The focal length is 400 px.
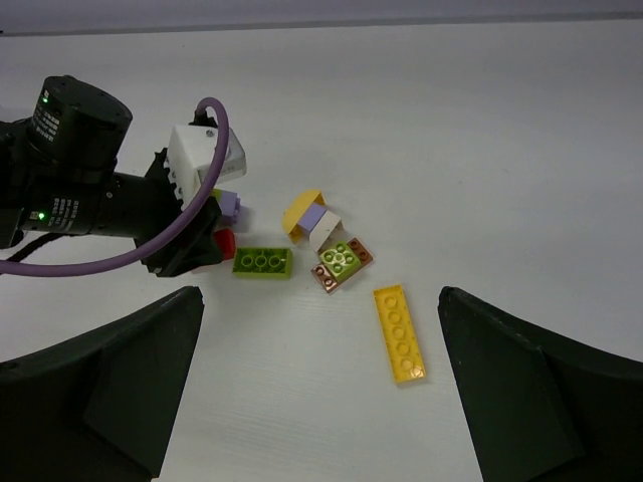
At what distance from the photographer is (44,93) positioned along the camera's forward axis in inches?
9.74

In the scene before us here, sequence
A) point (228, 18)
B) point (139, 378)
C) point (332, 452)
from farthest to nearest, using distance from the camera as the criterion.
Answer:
point (228, 18), point (332, 452), point (139, 378)

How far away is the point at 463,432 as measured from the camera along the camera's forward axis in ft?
1.187

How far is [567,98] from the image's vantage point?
481 mm

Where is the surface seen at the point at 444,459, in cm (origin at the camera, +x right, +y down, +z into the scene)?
(11.5, 20.0, 35.6)

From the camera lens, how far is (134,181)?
0.335 metres

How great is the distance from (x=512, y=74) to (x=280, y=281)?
1.307 feet

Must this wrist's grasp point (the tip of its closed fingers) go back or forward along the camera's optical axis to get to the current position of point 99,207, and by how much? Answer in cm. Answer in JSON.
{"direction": "forward", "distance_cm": 15.7}

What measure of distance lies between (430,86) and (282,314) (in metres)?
0.352

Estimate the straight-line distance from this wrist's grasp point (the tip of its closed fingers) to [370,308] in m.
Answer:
0.282

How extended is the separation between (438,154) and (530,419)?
1.419 ft

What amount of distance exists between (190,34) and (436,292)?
0.565 meters

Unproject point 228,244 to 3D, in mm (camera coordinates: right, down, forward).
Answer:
(-105, 6, 463)

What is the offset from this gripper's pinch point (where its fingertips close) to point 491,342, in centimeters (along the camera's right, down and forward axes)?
(4.5, 0.6, -4.7)

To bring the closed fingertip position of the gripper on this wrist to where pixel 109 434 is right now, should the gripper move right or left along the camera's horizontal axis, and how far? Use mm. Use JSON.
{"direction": "left", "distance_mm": 47}

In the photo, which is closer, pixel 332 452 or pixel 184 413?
pixel 332 452

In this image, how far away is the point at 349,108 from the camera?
53.0 cm

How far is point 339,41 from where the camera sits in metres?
0.583

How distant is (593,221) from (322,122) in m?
0.338

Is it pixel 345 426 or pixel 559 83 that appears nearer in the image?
pixel 345 426

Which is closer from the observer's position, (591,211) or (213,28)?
(591,211)

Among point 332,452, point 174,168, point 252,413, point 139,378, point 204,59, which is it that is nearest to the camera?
point 139,378

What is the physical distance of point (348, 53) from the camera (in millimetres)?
571

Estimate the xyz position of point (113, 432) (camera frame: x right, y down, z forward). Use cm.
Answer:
(-4.7, 4.4, 8.9)

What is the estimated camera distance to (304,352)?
0.414 meters

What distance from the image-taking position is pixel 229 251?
46.1cm

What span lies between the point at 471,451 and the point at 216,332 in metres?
0.280
